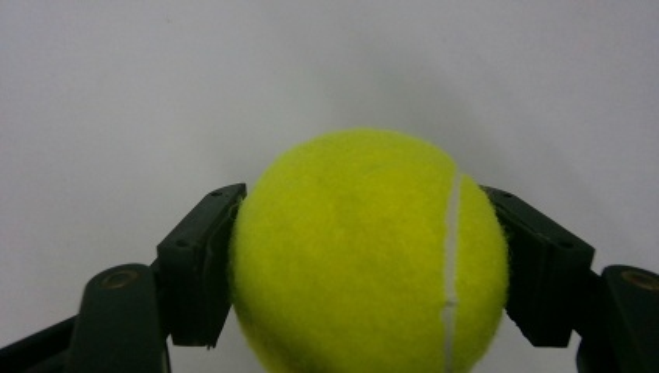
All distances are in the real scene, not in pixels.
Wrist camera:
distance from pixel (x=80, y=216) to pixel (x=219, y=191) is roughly 0.087 meters
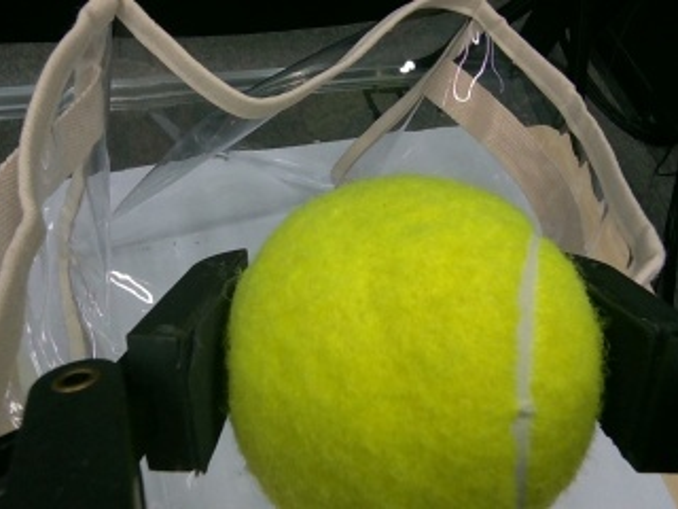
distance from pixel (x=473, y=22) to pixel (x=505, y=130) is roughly 0.063 meters
